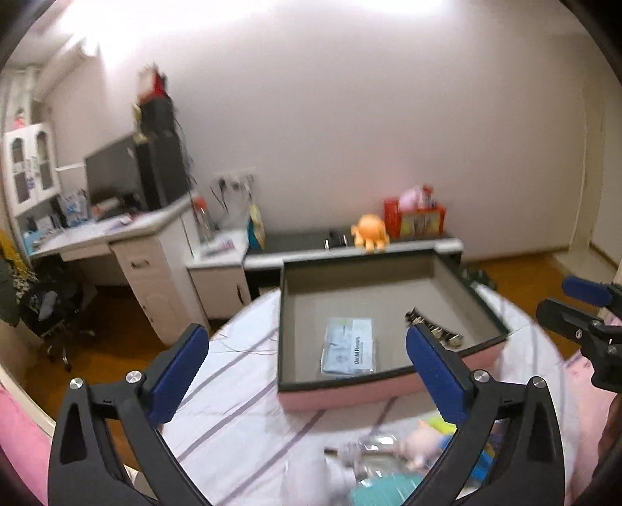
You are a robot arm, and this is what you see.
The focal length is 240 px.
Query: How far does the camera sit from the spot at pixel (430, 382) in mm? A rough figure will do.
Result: ~78 mm
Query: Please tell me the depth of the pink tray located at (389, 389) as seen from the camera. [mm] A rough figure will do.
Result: ~212 mm
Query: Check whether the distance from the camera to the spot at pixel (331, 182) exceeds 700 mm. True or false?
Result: true
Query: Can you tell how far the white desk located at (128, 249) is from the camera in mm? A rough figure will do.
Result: ~868 mm
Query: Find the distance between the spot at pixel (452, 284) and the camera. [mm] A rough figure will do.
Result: ~335 mm
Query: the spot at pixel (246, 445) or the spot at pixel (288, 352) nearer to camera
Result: the spot at pixel (246, 445)
